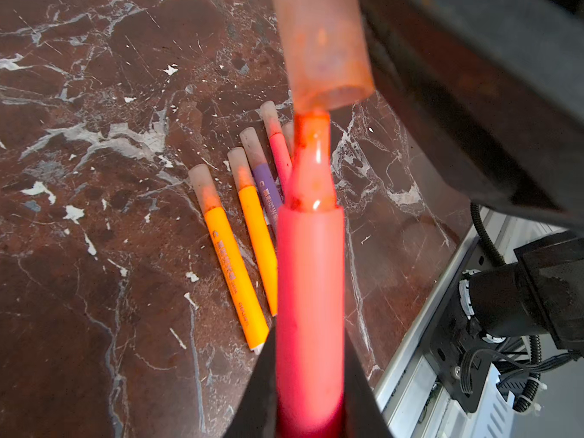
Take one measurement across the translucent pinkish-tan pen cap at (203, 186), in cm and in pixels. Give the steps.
Physical size ≈ 3.4 cm
Edge pixels: (195, 166), (212, 208)
Size in pixels = sqrt((212 - 195)^2 + (208 - 166)^2) = 45 px
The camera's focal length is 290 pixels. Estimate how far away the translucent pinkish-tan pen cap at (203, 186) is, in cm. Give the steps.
Distance = focal length * physical size / size in pixels = 290 * 3.4 / 45 = 21.9 cm
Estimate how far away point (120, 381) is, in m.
0.159
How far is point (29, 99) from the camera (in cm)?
19.8
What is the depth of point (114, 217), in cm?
19.3
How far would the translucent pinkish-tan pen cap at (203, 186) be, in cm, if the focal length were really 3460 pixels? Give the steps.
Distance = focal length * physical size / size in pixels = 3460 * 3.4 / 45 = 261.4 cm
